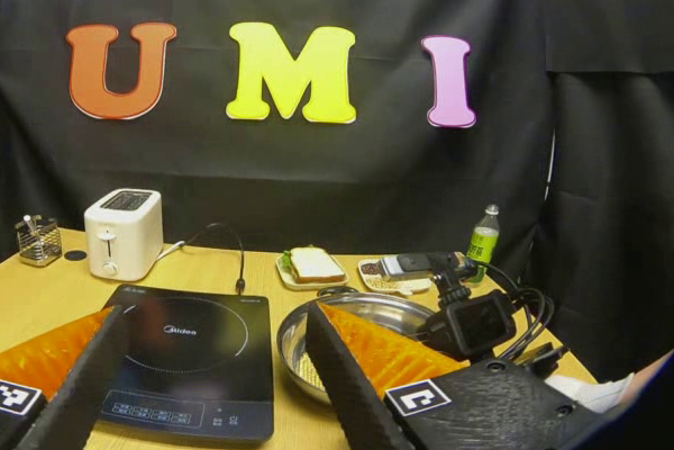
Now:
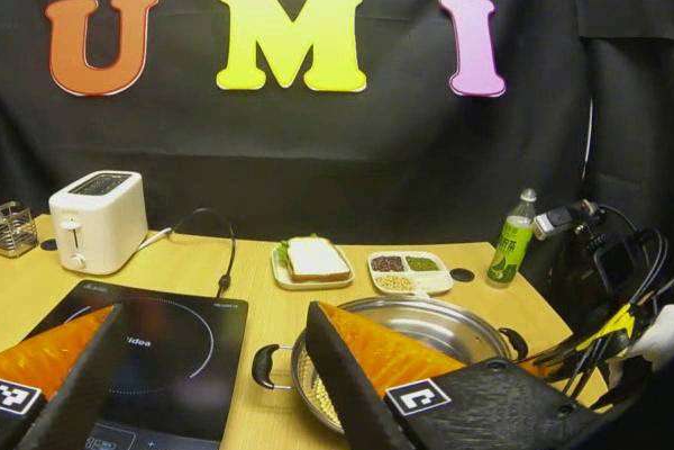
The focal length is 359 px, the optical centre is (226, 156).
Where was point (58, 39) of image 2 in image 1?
[79, 64]
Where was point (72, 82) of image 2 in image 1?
[92, 106]
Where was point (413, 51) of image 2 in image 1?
[397, 87]
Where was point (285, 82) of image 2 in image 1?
[286, 114]
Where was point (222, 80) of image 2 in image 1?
[231, 110]
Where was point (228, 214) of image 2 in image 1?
[236, 228]
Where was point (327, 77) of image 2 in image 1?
[322, 110]
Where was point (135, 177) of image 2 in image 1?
[155, 195]
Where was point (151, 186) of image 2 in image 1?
[166, 203]
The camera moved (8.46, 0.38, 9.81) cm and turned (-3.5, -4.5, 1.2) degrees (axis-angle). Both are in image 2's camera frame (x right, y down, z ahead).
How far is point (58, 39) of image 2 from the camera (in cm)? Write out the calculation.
Match in image 1: (79, 64)
Lens distortion: too large to triangulate
Depth by eye ≈ 76.7 cm
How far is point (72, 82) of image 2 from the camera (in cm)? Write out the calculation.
Match in image 1: (92, 106)
Lens distortion: too large to triangulate
Depth by eye ≈ 78.3 cm
